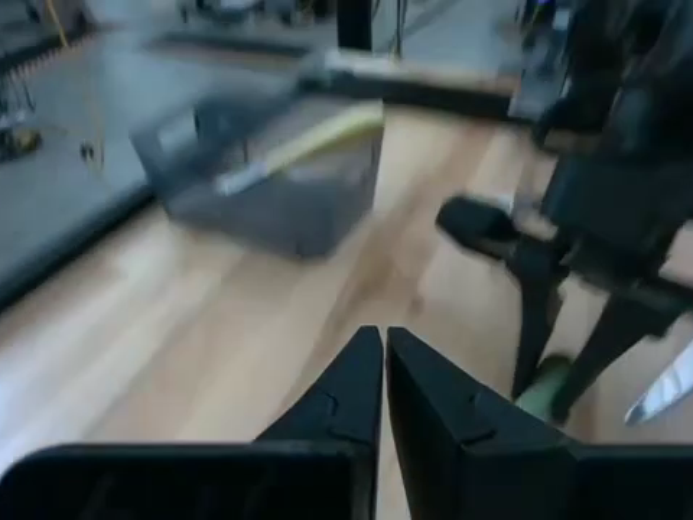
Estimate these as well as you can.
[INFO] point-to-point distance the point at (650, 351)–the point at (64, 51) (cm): 460.4
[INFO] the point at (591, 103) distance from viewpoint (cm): 52.7
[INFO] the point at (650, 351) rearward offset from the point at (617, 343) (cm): 7.3
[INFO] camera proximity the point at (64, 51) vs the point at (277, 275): point at (277, 275)
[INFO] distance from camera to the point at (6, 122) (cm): 264.3
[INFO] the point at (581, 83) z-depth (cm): 52.7
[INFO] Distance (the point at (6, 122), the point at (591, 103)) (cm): 313.5
